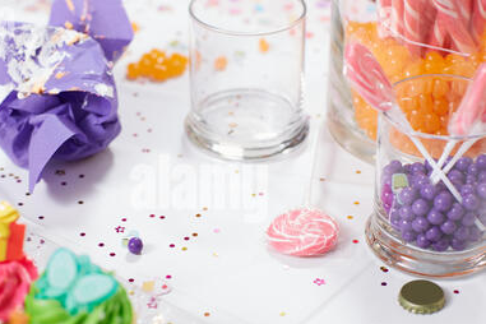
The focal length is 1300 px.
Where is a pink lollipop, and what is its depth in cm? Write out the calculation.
Location: (304, 225)
Opposite edges: (297, 255), (318, 133)
Size in pixels = sqrt((318 - 297)^2 + (255 - 133)^2) = 124 px
Real size ≈ 8.8 cm
Distance from the camera = focal length * real size / size in pixels = 1300 * 8.8 / 124 = 92.3 cm
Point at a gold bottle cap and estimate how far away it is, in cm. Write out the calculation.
Location: (421, 297)
Opposite edges: (398, 295), (445, 299)
Size in pixels = sqrt((445 - 398)^2 + (299 - 295)^2) = 47 px
Real size ≈ 3.2 cm
Distance from the camera = focal length * real size / size in pixels = 1300 * 3.2 / 47 = 88.5 cm
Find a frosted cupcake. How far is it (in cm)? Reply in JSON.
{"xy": [84, 314], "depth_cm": 77.2}
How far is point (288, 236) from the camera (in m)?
0.912
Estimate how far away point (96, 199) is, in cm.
97.8
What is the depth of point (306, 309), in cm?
86.8
